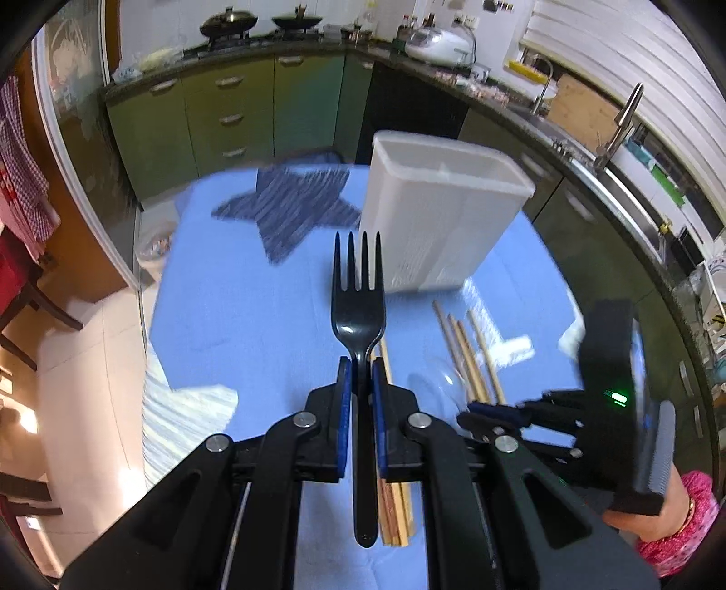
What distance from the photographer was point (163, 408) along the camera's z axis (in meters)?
0.206

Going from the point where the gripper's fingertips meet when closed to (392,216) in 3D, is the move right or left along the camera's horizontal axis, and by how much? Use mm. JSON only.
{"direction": "right", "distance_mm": 25}

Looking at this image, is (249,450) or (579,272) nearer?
(249,450)

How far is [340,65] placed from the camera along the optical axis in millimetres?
1150

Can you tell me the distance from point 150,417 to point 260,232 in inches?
10.08

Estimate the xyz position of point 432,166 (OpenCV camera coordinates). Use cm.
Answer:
(6.7, -12.3, 23.4)

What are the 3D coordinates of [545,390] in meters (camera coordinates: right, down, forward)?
(0.228, 0.114, 0.275)

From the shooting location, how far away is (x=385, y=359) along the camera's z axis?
0.268 m

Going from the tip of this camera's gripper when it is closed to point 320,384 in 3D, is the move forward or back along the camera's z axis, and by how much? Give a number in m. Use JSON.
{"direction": "forward", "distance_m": 0.119}

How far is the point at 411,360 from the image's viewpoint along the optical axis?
27.6 cm

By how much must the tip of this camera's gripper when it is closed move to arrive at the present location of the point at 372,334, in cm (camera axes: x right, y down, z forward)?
(0.6, -1.7, 0.1)

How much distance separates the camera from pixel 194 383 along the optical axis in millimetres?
226

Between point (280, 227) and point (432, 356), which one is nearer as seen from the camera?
point (432, 356)

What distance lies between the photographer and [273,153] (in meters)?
1.485

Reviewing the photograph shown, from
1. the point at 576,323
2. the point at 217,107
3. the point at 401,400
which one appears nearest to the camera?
the point at 401,400

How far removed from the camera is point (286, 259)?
12.56 inches

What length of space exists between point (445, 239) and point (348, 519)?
266mm

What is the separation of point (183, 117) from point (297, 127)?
0.686 meters

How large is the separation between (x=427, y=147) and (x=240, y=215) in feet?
0.856

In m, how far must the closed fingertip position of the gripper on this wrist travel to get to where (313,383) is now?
0.133

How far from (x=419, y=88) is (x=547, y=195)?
2.149ft

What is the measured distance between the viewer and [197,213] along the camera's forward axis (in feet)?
1.122

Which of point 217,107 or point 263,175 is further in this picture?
point 217,107

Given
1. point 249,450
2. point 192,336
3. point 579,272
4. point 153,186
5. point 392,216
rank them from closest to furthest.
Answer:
point 249,450
point 392,216
point 192,336
point 579,272
point 153,186

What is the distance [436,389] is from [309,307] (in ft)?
0.509

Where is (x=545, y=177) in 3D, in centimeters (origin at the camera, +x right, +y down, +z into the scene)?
(53.7, -35.1, 62.5)

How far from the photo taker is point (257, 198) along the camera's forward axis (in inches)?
14.59
